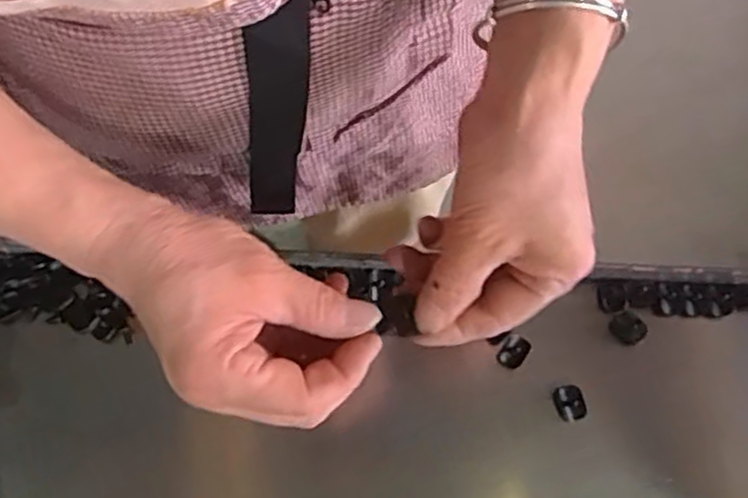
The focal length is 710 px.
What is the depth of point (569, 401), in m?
0.40
